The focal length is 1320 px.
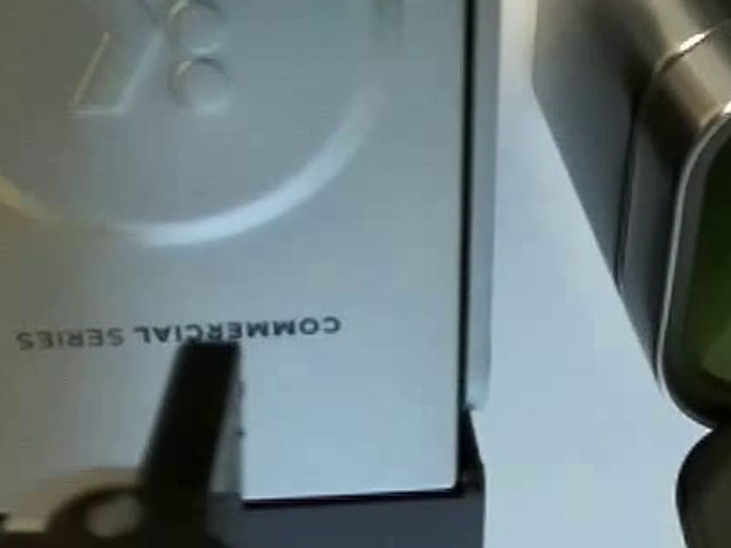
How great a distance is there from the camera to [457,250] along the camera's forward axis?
0.235 metres

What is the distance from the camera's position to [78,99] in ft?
0.692

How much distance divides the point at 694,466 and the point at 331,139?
0.737 ft

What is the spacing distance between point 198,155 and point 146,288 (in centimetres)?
2.8

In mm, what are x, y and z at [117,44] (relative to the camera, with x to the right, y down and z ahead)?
(-39, -36, 207)

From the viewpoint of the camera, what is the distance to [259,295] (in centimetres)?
23.5

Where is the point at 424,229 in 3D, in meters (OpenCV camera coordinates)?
(0.010, -0.008, 0.231)

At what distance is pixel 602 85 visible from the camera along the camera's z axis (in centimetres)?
45.5

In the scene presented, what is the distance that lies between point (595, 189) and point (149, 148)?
27.8 centimetres

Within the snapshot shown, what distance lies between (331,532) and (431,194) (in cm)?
8.3

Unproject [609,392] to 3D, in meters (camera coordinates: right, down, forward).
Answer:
(0.118, 0.057, 0.640)

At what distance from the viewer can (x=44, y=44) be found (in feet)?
0.674

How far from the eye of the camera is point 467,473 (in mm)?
268

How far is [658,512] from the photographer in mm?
681

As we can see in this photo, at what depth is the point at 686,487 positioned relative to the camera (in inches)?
15.57

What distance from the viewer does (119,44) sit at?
20.7 cm
